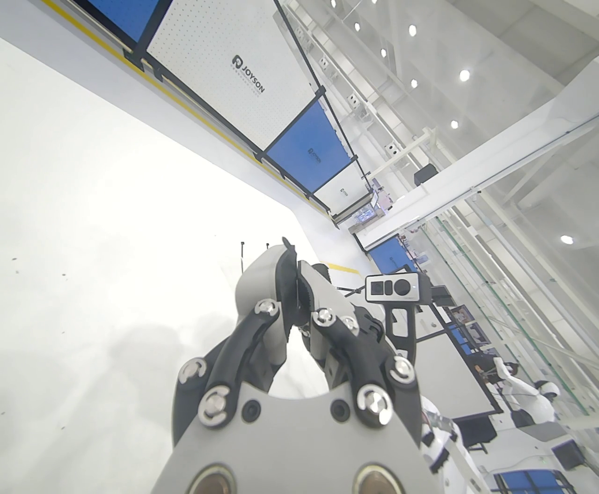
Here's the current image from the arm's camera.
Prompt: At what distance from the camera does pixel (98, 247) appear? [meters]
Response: 0.206 meters

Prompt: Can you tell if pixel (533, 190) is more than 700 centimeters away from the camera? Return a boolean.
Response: false

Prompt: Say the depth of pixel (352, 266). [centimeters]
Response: 320.2 centimeters

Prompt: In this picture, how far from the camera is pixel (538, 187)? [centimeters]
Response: 295.8 centimeters

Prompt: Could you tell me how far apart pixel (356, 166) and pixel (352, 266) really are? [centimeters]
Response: 146.9 centimeters

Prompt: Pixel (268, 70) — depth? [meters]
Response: 1.636 meters

